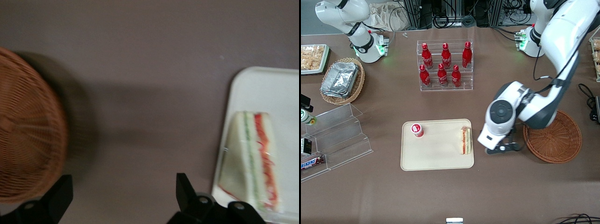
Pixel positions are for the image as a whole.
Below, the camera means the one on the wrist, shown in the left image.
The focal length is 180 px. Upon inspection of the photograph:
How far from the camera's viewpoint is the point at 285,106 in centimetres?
29.6

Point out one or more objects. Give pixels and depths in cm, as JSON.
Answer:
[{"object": "cream tray", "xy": [276, 89], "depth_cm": 29.3}, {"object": "round reddish-brown wicker basket", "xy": [26, 144], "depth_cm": 35.6}, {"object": "wrapped sandwich", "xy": [255, 161], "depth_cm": 25.6}]

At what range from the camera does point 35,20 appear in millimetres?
320

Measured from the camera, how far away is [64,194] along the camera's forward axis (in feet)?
0.427

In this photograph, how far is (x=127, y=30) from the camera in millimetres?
304

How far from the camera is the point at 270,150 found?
264 mm

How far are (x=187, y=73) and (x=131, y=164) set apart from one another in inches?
7.87

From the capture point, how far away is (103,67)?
0.321m

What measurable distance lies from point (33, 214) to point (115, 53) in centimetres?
27.2

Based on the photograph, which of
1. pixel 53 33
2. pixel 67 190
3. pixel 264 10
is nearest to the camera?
pixel 67 190

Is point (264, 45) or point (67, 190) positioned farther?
point (264, 45)

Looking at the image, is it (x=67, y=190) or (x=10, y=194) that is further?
(x=10, y=194)

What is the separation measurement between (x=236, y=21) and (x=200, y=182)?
0.283 m

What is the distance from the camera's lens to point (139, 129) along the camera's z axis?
1.102 feet

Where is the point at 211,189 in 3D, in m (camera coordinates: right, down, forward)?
(0.115, 0.142, 0.342)

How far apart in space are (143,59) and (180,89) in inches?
3.21

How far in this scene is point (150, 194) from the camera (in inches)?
14.16

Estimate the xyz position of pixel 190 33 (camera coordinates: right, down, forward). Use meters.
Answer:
(0.064, -0.132, 0.293)
